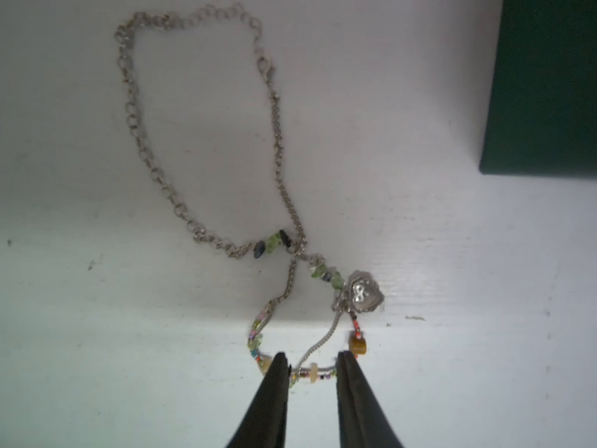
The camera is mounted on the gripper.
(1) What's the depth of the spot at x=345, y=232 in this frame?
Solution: approx. 11.8 cm
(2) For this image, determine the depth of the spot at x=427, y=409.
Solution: approx. 13.5 cm
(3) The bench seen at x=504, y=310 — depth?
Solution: approx. 12.0 cm
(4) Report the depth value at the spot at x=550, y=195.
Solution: approx. 10.7 cm
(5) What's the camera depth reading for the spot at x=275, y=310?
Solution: approx. 12.9 cm
